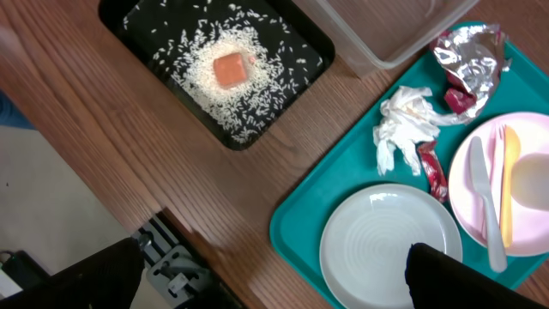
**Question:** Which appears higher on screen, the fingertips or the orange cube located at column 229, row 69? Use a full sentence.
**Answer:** The orange cube located at column 229, row 69 is higher in the 2D image.

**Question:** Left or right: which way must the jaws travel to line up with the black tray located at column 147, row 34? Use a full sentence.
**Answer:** Horizontally, the black tray located at column 147, row 34 is offset from the gripper to the left.

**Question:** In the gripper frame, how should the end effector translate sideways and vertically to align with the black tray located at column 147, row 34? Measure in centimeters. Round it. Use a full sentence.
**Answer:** The in-plane displacement from the gripper axis to the black tray located at column 147, row 34 amounts to 18 cm left and 5 cm up.

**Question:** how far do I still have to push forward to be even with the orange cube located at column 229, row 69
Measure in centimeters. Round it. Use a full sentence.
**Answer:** The forward distance from the fingertips along the gripper's pointing direction to the orange cube located at column 229, row 69 is 30 cm.

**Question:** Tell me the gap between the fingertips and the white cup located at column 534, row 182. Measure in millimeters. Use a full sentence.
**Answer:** The gap between the jaw tips and the white cup located at column 534, row 182 is about 425 mm.

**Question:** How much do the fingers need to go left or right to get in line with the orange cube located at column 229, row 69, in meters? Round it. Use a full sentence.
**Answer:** In the left-right direction, the orange cube located at column 229, row 69 is displaced from the claw by 0.06 m left.

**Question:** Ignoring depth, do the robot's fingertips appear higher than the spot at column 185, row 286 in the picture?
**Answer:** Yes.

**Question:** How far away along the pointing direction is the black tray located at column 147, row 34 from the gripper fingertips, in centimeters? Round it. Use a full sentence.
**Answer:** Projected onto the approach axis, the distance from the fingertips to the black tray located at column 147, row 34 comes to 35 cm.

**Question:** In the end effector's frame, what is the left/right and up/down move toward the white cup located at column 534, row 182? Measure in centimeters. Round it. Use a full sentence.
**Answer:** The in-plane displacement from the gripper axis to the white cup located at column 534, row 182 amounts to 33 cm right and 12 cm down.

